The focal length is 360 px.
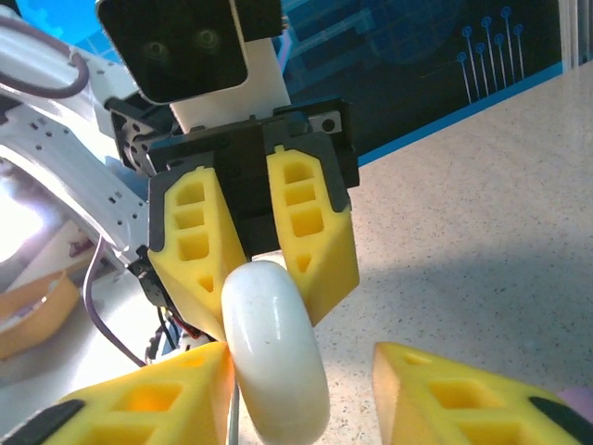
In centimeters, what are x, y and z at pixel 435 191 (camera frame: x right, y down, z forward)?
(20.4, -5.2, 53.7)

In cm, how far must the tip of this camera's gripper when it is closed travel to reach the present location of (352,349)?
30.5

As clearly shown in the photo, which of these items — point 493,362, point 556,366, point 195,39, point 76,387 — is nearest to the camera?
point 195,39

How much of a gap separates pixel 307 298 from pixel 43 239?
46.34 inches

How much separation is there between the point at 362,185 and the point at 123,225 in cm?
39.6

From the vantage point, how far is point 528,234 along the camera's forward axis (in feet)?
1.31

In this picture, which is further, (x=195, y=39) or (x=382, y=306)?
(x=382, y=306)

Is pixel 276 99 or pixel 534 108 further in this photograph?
pixel 534 108

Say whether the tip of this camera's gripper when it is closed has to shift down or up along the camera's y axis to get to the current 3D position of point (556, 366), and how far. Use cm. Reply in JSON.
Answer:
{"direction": "down", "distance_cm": 7.6}

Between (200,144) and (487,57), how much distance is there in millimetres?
733

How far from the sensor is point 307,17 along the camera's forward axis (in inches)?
24.60

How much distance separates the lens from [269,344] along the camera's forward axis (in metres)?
0.08

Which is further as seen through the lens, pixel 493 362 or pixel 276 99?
pixel 493 362

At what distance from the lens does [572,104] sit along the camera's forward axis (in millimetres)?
561

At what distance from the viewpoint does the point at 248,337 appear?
0.270 feet

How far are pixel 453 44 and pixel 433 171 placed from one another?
28.1 cm

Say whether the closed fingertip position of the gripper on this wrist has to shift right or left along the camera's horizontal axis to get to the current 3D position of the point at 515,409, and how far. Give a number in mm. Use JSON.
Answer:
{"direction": "right", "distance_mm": 34}

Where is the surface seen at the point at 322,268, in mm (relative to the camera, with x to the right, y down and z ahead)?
(8, 13, 110)

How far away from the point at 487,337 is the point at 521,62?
24.69 inches

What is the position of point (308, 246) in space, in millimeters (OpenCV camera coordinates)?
(3, 6, 113)

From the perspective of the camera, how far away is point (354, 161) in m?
0.18

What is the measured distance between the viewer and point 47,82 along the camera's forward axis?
0.30 meters

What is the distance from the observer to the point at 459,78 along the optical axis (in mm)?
707

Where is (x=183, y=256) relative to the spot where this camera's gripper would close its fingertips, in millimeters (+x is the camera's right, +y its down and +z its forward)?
(-39, -25, 28)

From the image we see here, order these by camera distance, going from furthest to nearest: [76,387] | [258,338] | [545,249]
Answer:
[76,387] → [545,249] → [258,338]

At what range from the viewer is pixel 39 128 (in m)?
0.36

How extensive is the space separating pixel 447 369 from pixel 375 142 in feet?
2.38
